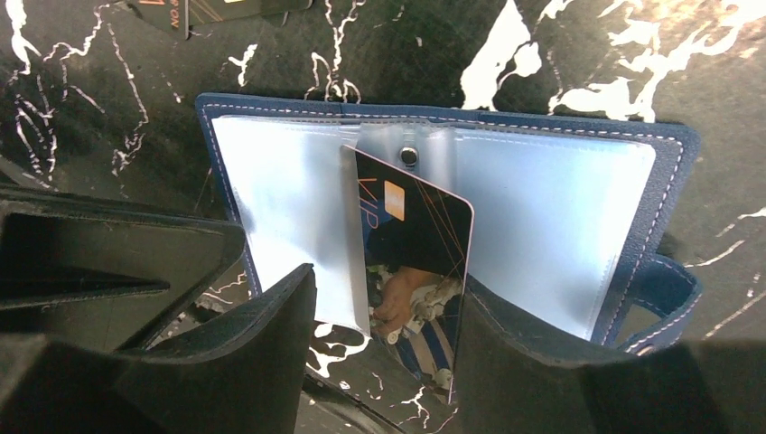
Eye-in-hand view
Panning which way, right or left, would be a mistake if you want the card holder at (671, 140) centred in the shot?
left
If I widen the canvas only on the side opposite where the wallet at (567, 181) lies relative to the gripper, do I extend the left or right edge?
left
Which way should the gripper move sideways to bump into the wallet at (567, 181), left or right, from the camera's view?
right
